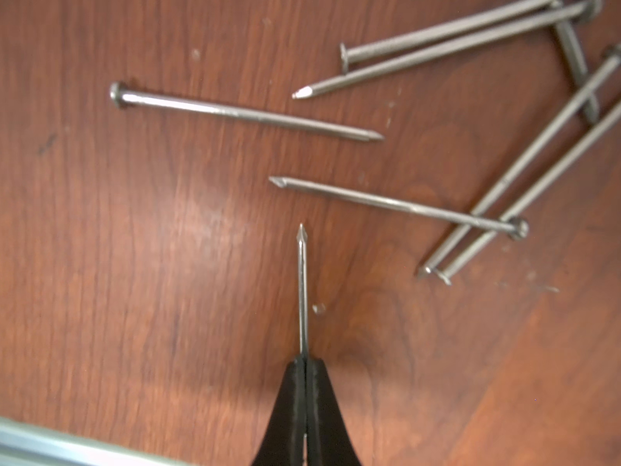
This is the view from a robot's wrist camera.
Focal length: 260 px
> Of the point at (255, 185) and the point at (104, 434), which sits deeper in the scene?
point at (104, 434)
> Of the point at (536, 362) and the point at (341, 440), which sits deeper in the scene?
point at (536, 362)
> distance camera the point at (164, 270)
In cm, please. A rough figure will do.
9
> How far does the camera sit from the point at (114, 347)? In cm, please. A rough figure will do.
9
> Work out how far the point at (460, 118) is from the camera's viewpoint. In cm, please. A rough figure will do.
8
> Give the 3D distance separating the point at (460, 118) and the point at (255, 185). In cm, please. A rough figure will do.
6
